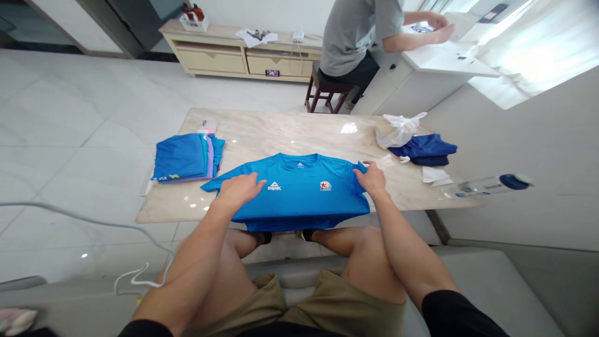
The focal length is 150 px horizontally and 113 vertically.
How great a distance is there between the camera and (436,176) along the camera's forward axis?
0.64 meters

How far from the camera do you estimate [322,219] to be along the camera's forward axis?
72.7 cm

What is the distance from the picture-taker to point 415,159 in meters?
0.69

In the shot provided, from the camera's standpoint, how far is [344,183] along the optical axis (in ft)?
1.99

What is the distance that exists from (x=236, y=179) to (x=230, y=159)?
0.29 metres

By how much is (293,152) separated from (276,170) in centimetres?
13.8

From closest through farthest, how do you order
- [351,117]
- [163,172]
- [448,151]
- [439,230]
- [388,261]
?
[388,261] < [163,172] < [448,151] < [351,117] < [439,230]

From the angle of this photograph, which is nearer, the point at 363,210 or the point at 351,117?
the point at 363,210

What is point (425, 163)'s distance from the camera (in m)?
0.70

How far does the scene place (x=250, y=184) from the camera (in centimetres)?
36.5

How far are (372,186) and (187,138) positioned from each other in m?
0.68

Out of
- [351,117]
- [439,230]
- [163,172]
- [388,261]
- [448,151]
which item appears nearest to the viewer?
[388,261]

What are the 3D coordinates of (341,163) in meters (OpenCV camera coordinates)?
(0.195, -0.033, 0.644)

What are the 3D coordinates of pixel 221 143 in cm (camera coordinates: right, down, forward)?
(-32.4, -14.9, 62.7)

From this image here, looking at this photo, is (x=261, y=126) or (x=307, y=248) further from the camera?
(x=307, y=248)

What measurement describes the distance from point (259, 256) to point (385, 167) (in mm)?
910

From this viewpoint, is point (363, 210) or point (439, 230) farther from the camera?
point (439, 230)

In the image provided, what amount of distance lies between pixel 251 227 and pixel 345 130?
79.1cm

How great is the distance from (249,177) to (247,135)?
15.70 inches

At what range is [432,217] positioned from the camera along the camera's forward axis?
3.445 ft

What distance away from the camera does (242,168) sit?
1.930ft

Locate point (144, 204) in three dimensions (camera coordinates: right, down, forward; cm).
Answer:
(-51.8, 16.0, 49.5)

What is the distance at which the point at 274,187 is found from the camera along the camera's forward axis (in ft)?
1.84
